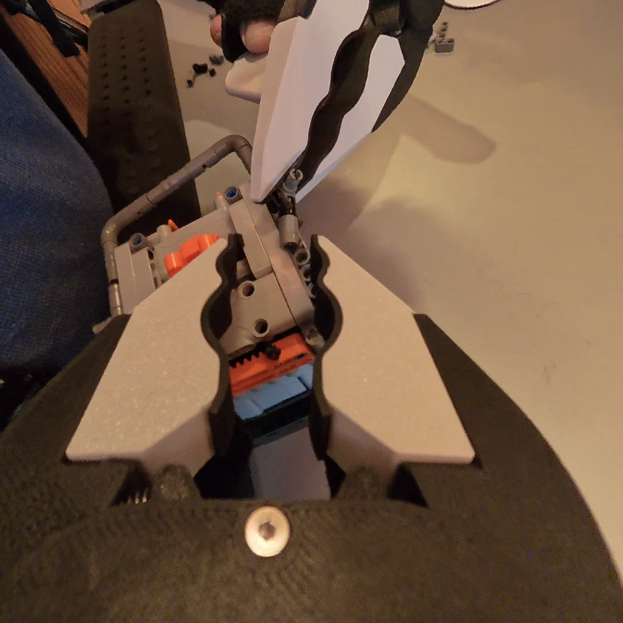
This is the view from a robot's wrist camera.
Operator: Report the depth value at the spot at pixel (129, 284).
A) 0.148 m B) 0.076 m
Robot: A
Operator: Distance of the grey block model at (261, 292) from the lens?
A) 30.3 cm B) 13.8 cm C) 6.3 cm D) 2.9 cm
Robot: B
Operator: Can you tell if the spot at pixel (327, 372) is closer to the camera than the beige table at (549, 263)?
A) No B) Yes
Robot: B
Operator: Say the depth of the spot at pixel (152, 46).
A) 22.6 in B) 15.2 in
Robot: B
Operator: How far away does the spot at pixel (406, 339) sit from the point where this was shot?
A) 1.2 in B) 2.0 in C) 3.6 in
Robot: C
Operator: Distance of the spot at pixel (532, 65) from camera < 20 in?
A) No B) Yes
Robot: B
